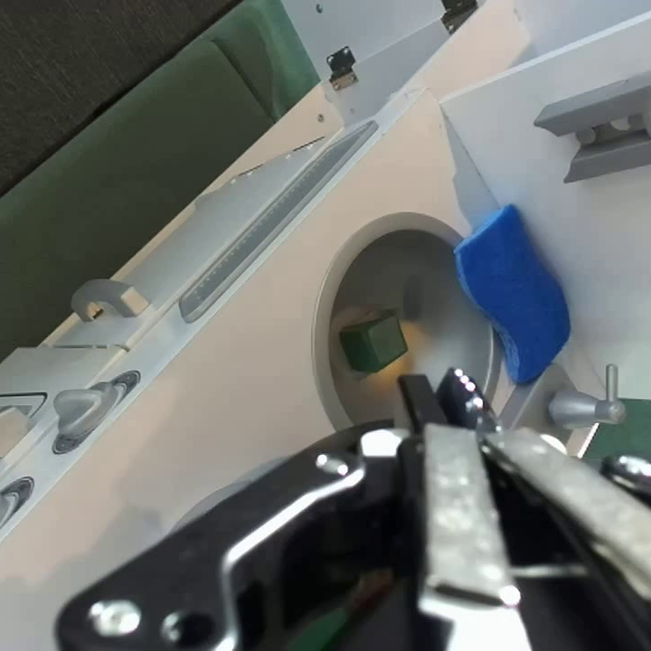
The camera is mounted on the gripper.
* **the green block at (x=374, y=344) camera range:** 450 mm.
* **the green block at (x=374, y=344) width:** 41 mm.
